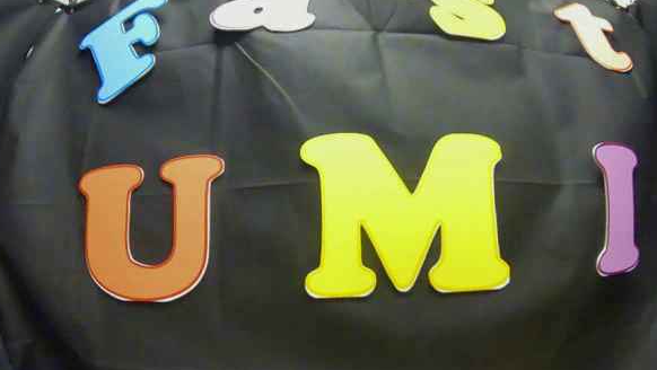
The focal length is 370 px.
point (444, 187) camera distance	505 mm.
point (318, 350) camera distance	450 mm.
point (478, 191) camera distance	507 mm.
point (277, 46) camera distance	581 mm.
point (41, 119) camera distance	541 mm.
point (241, 329) camera distance	461 mm.
point (66, 113) observed depth	559 mm.
real distance point (444, 187) to point (318, 350)	318 mm.
